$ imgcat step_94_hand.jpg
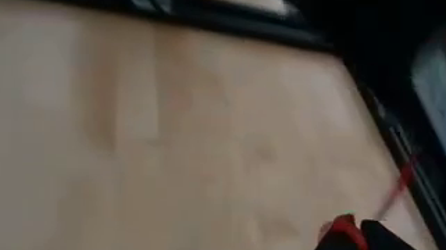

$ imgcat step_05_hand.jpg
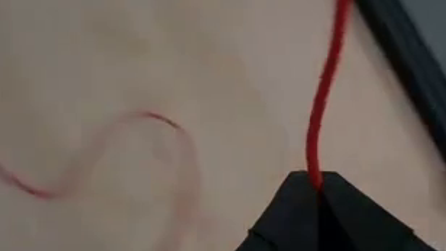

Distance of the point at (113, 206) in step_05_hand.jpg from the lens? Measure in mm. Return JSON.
{"value_mm": 277}
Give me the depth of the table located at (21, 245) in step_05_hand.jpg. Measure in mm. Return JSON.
{"value_mm": 255}
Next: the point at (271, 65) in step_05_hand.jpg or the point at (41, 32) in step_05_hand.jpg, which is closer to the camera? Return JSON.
{"value": "point at (41, 32) in step_05_hand.jpg"}
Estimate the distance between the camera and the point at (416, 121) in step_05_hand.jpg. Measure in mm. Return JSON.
{"value_mm": 378}
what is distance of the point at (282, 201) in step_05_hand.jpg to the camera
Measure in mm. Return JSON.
{"value_mm": 87}
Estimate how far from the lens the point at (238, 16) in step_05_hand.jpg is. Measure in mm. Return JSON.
{"value_mm": 344}
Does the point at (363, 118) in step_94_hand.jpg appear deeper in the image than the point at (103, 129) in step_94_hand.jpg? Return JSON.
{"value": true}
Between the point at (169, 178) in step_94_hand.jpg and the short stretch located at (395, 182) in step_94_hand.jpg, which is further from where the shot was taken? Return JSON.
{"value": "short stretch located at (395, 182) in step_94_hand.jpg"}
